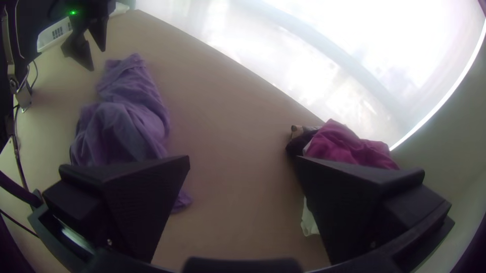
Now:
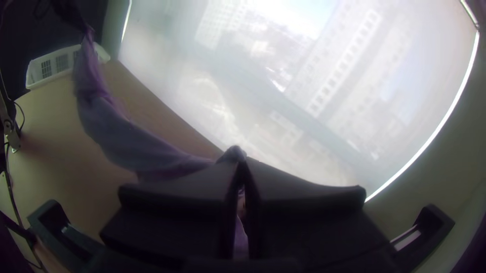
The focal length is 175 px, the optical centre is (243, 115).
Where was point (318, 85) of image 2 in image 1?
[351, 15]
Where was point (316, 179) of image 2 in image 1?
[352, 116]
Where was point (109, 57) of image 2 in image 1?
[127, 7]
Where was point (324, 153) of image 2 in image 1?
[360, 85]
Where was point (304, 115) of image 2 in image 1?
[339, 44]
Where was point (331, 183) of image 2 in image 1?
[367, 121]
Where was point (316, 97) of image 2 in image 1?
[350, 27]
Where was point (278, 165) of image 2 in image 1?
[313, 99]
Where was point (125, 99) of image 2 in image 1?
[151, 36]
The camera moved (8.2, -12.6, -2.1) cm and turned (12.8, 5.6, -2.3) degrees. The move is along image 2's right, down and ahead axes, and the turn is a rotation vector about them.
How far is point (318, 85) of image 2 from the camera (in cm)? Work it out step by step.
Same point in image 1: (351, 15)
Lens distortion: too large to triangulate
Estimated depth: about 59.7 cm
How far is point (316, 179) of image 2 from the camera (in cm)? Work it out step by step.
Same point in image 1: (352, 116)
Lens distortion: too large to triangulate
Estimated depth: about 73.8 cm
